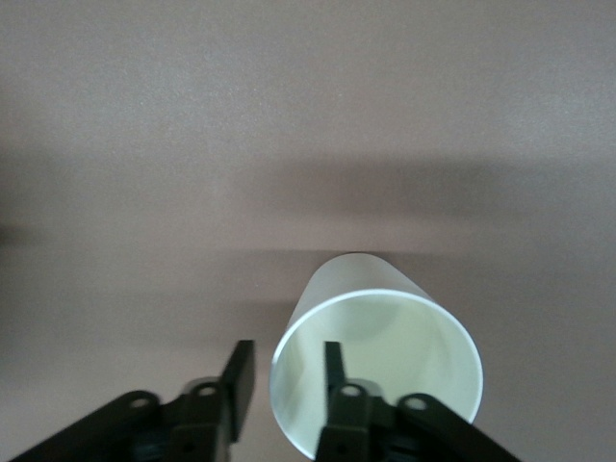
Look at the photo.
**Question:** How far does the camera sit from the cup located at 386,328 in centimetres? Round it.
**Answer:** 21cm

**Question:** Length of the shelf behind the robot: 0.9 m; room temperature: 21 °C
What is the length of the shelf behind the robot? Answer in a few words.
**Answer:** 0.9 m

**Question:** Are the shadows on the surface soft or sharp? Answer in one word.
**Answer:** Soft

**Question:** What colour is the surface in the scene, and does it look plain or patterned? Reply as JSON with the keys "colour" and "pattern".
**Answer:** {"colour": "grey", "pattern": "plain"}

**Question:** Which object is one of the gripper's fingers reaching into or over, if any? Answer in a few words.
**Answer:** A white cup

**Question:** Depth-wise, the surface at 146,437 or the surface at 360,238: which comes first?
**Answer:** The surface at 146,437

